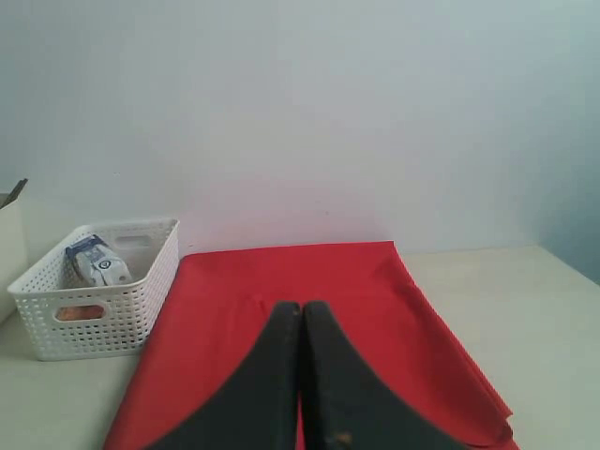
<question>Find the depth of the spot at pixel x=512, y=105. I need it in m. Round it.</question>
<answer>It's 0.66 m away.</answer>
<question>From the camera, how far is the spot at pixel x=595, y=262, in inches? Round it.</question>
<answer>Around 30 in.</answer>
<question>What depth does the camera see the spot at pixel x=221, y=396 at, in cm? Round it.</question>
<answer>8 cm or so.</answer>
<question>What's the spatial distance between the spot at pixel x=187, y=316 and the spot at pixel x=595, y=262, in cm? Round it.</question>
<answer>Roughly 65 cm in a straight line.</answer>
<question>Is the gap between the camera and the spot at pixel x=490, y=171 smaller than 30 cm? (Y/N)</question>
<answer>N</answer>
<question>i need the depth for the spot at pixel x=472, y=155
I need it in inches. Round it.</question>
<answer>27 in.</answer>
